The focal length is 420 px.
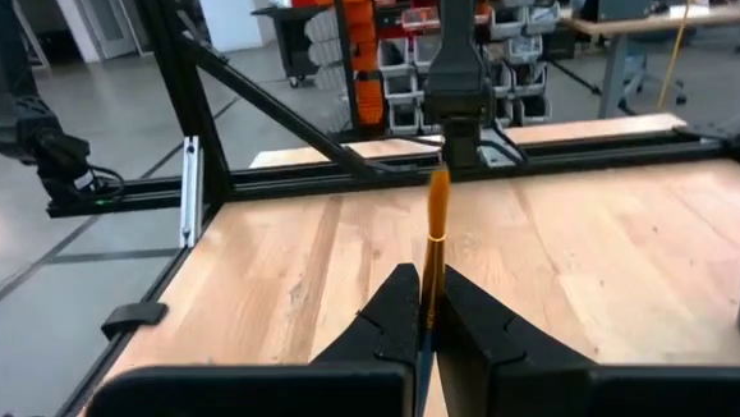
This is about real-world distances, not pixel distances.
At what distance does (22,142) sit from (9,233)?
2.504 m

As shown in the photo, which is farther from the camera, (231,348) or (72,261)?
(72,261)

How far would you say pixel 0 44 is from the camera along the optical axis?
550mm

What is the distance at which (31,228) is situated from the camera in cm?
247.3

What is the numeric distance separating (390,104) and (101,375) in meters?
2.092

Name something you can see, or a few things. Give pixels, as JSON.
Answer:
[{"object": "thin blue-and-orange brush", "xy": [437, 227]}]

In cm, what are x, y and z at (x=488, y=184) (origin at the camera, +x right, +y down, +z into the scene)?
(16.7, -3.3, 57.2)

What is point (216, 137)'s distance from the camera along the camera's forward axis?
584 millimetres

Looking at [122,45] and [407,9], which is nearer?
[407,9]

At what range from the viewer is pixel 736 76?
320.8 centimetres

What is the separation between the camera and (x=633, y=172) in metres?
0.550

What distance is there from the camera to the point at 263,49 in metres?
5.183

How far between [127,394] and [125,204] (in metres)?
0.705

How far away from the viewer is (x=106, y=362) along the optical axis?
383 mm

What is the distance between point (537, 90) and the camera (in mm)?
2074

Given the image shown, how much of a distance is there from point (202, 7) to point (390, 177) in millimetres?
5094

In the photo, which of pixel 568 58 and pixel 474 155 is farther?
pixel 568 58

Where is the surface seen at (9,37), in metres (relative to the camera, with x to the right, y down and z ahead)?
(-0.479, -0.227, 0.559)
